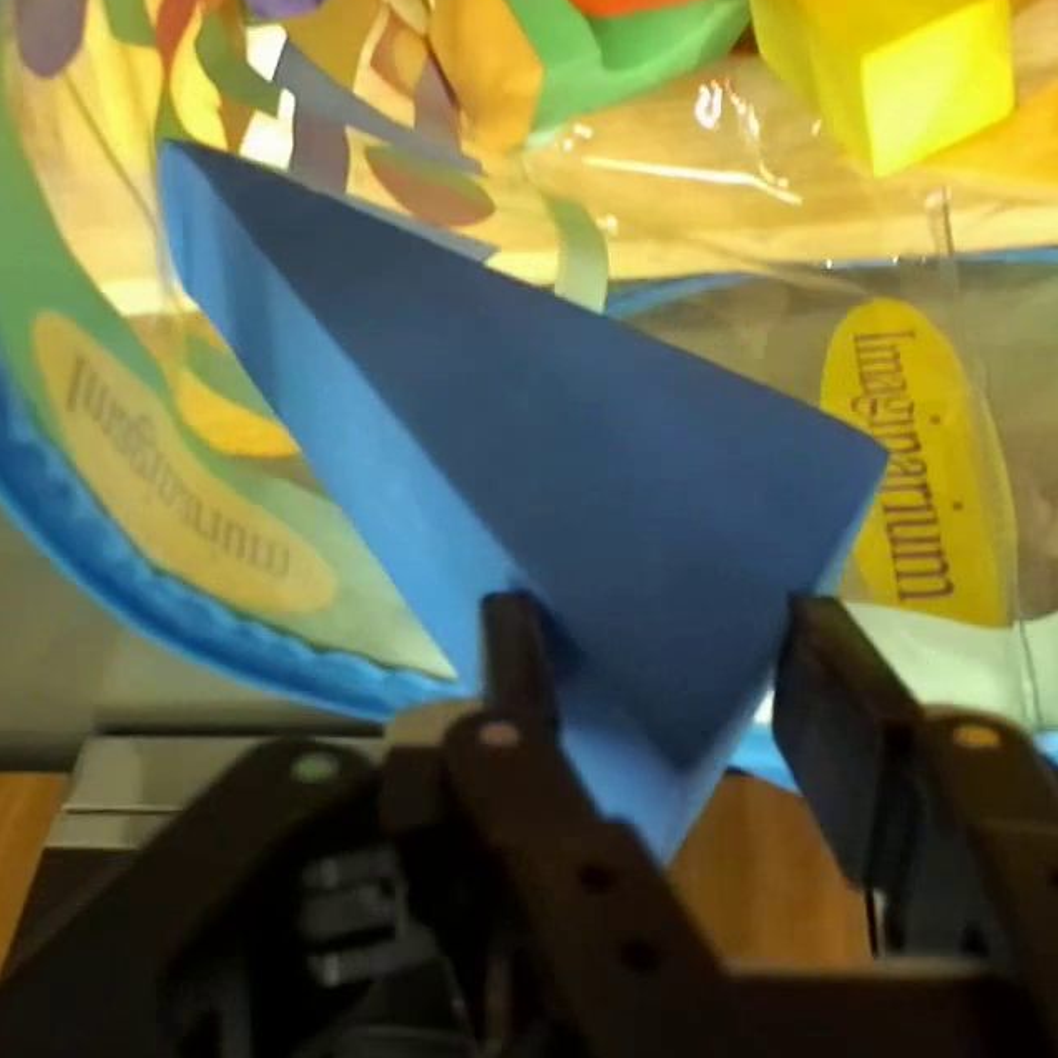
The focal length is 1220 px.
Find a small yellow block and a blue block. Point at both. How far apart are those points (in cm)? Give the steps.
Small yellow block: pixel (881, 40), depth ~ 31.0 cm
Blue block: pixel (555, 464), depth ~ 18.7 cm
Difference in the image plane ~ 14.9 cm
Depth difference = 31.0 - 18.7 = 12.3 cm
Distance = sqrt(difference in the image plane**2 + depth difference**2) = sqrt(14.9**2 + 12.3**2) = 19.3 cm
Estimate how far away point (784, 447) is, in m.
0.196
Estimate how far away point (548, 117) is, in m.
0.359
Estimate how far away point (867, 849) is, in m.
0.141
